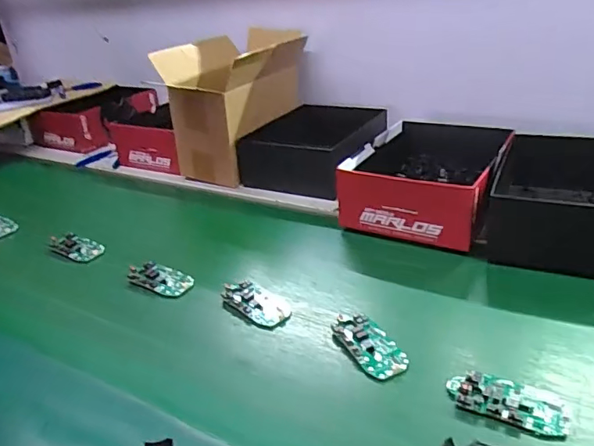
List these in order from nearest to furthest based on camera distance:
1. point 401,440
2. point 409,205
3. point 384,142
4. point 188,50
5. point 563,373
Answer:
point 401,440 → point 563,373 → point 409,205 → point 384,142 → point 188,50

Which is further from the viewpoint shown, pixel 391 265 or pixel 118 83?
pixel 118 83

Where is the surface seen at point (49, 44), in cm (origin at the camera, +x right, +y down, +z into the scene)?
(-62.2, -44.9, 129.2)

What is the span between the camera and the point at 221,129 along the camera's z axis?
32.67 inches

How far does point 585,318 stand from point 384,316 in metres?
0.205

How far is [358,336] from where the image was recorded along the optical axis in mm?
526

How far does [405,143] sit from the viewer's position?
2.773 ft

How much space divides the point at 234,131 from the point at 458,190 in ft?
1.249

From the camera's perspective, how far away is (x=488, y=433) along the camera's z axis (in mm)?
421

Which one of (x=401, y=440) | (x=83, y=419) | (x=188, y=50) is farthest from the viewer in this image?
(x=188, y=50)

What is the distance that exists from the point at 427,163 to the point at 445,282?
28.4 centimetres

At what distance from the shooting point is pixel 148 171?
1.022 metres

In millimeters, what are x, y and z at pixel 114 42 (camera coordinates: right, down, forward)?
(-442, -436, 1244)

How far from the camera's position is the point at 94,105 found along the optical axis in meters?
1.154

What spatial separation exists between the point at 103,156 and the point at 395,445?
2.767 ft

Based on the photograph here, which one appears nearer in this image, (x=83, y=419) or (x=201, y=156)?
(x=83, y=419)

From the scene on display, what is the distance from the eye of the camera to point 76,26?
4.082 feet

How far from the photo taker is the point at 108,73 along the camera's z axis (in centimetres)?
127.7

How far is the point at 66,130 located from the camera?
114.4cm

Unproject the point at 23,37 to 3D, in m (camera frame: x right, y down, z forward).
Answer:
(-0.712, -0.481, 1.335)

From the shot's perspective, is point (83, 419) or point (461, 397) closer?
point (461, 397)

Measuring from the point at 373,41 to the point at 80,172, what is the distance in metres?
0.638

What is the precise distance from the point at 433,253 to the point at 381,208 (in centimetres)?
9.1
